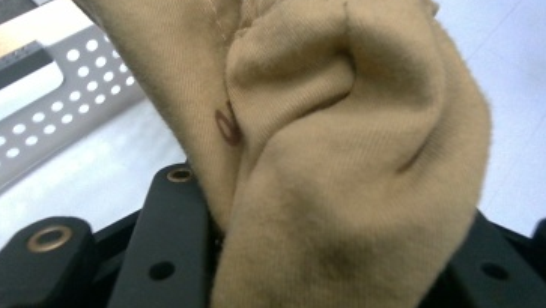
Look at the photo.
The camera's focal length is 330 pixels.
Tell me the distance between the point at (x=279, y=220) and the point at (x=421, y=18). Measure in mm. 46 millimeters
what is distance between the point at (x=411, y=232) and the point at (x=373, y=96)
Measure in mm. 25 millimeters
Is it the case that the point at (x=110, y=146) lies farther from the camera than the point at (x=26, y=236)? yep
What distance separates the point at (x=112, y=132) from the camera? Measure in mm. 274 millimeters
